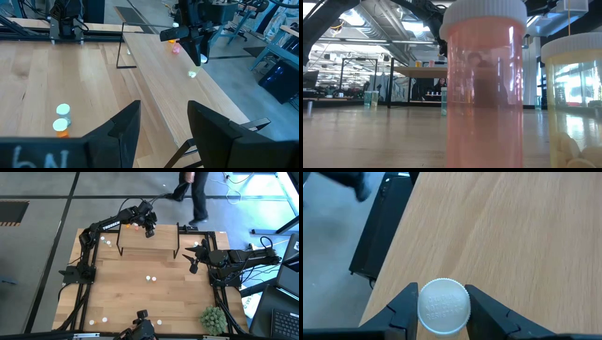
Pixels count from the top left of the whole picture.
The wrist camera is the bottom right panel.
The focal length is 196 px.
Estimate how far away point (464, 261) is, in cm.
16.5
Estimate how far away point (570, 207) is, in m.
0.169
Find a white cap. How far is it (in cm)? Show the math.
Pixel: (443, 306)
Endpoints: (444, 278), (444, 335)
Span in the image = 335 − 278 = 57 px
True span ≈ 2.8 cm
Depth = focal length × true span ÷ span in the image = 196 × 2.8 ÷ 57 = 9.6 cm
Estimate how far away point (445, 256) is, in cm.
16.8
